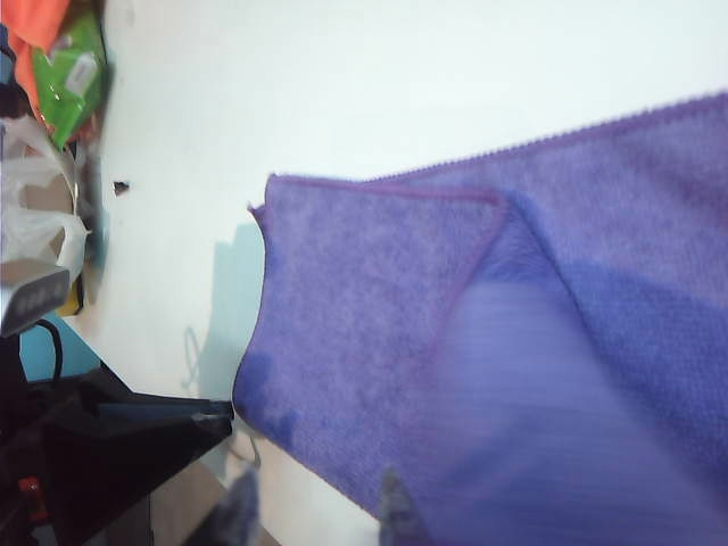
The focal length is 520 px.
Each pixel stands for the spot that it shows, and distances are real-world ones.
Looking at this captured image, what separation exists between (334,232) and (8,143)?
58.0 centimetres

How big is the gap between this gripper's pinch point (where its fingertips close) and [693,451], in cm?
10.1

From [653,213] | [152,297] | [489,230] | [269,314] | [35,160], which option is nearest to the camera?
[653,213]

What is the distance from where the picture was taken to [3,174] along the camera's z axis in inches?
24.03

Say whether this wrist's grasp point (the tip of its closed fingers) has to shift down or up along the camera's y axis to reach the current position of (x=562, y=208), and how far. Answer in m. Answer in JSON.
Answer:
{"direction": "up", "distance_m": 0.057}

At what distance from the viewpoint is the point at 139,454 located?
0.25 metres

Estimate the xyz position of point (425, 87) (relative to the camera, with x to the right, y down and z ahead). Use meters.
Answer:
(0.023, -0.077, 0.215)

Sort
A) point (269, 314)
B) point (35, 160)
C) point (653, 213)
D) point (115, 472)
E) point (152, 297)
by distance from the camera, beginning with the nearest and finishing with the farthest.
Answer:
point (653, 213)
point (115, 472)
point (269, 314)
point (152, 297)
point (35, 160)

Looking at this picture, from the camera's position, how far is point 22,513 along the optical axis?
8.55 inches

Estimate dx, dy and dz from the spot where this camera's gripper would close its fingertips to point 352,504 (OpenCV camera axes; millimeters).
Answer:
(-1, 82, 170)

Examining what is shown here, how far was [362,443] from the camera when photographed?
0.807 ft

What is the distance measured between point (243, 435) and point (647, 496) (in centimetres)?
28.0

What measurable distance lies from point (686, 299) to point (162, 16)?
0.48 m

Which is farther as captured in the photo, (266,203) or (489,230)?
(266,203)

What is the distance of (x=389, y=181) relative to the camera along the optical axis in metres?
0.23

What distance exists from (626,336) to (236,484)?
0.32 meters

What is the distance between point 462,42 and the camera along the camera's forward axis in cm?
19.9

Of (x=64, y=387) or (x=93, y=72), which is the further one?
(x=93, y=72)

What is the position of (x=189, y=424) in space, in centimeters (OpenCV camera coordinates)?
(-9.2, 7.8, 26.4)

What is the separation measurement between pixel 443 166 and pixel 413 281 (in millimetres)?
50

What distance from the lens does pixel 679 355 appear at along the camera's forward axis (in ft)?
0.45

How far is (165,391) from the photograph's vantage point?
0.49 m

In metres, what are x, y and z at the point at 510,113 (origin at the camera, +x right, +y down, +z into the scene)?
(0.049, -0.056, 0.184)

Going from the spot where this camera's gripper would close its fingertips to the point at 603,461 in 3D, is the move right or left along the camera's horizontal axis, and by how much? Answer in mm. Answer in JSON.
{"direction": "right", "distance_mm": 78}

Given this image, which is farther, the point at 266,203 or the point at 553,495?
the point at 266,203

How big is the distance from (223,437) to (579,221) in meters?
0.21

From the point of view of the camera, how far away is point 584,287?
0.523ft
